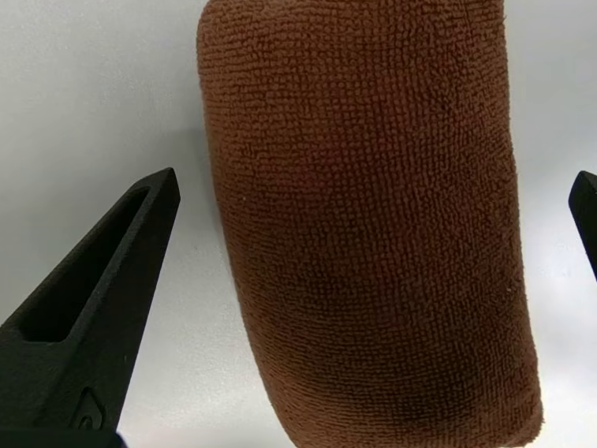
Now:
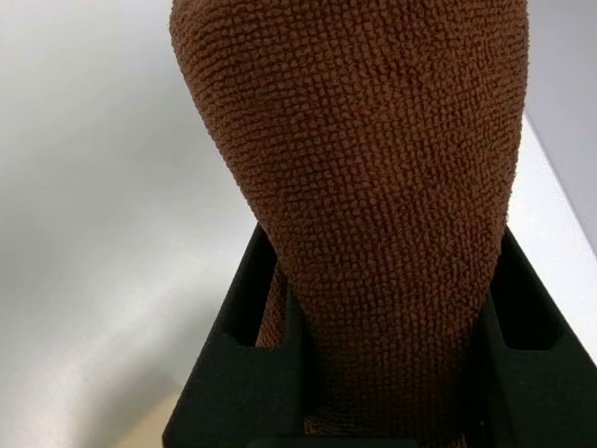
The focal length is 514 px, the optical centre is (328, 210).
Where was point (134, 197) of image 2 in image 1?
[191, 266]
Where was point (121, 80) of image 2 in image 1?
hidden
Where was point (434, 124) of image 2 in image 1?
on the gripper
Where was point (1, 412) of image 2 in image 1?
out of view
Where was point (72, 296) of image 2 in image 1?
hidden
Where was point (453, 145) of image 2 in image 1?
on the gripper
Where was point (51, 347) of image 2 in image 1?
out of view
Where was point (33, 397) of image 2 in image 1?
out of view
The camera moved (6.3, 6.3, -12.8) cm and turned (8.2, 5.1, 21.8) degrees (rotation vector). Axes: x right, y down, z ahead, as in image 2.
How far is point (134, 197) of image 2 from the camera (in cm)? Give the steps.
Same point in image 1: (191, 266)
Lens distortion: small
Without the rotation = (191, 266) rotated by (-8.2, -5.1, -21.8) degrees = (183, 402)
Disparity in y = 402 - 197 = 205 px
Pixels from centre = 402 - 210 = 192 px
Depth = (focal length × move down - pixels from centre × move ahead) / disparity = (514 × 6.3 - 192 × (-12.8)) / 205 = (3238.2 - (-2457.6)) / 205 = 5695.8 / 205 = 27.8 cm
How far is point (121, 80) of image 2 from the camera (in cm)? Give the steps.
Same point in image 1: hidden, so can't triangulate
Estimated depth ≈ 27.2 cm
